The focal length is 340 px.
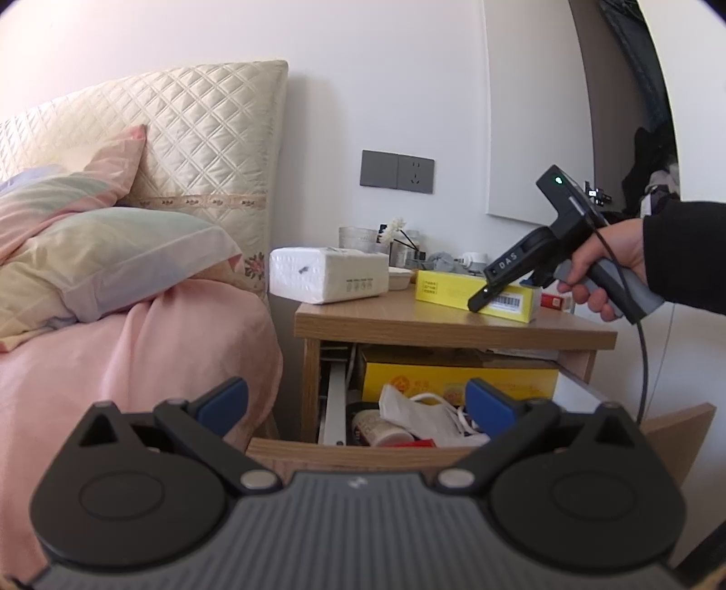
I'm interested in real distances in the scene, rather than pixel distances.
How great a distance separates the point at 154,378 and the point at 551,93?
103.7 cm

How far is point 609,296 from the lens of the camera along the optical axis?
26.3 cm

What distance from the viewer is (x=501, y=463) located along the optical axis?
0.210ft

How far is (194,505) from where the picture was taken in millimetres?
48

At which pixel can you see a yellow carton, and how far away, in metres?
(435, 376), 0.360 metres

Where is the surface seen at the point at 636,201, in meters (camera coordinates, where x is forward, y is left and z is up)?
(0.699, -0.803, 0.293)

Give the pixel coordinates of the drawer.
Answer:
(363,451)

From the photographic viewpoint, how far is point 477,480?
0.195 feet

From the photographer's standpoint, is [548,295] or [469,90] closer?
[548,295]

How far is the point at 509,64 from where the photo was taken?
2.165ft

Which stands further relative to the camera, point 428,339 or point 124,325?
point 428,339

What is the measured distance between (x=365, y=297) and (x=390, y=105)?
1.761 ft

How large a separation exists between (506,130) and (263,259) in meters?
0.650

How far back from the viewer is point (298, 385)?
0.724 m

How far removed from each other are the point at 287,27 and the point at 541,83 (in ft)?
2.246

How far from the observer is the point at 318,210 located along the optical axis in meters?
0.724

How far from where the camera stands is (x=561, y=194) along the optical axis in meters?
0.277

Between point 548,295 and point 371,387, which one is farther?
point 548,295

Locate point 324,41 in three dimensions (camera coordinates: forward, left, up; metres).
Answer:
(0.640, 0.090, 0.638)
